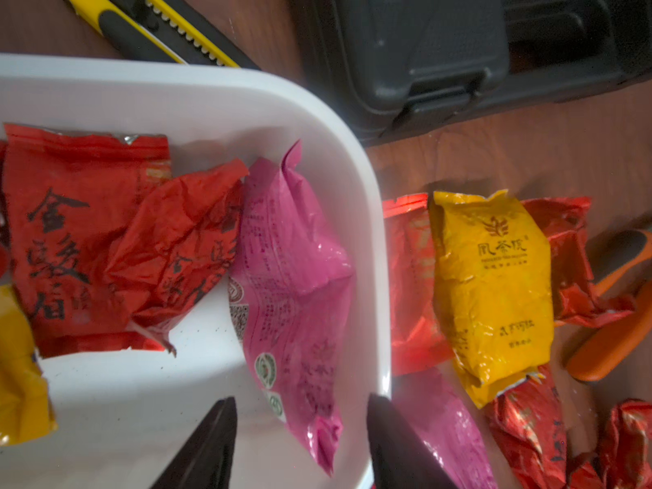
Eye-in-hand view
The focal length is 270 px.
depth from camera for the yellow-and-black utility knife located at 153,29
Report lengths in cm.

~13.1 cm

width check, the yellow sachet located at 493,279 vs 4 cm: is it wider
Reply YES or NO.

YES

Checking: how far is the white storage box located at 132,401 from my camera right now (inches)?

~5.9 in

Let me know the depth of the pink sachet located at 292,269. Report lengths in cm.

~11.1 cm

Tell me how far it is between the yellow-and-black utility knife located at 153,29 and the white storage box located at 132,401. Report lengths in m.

~0.180 m

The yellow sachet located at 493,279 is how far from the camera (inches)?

~5.9 in

